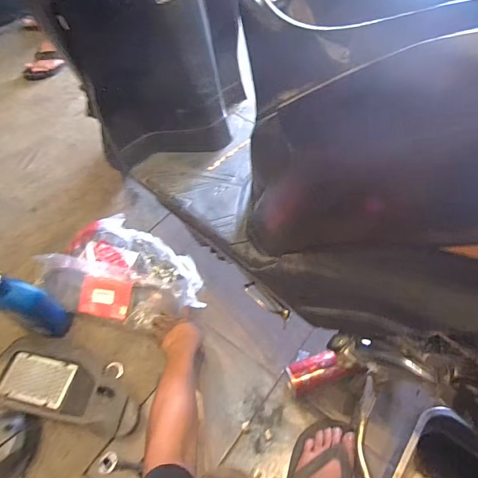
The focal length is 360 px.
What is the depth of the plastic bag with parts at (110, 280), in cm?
93.1
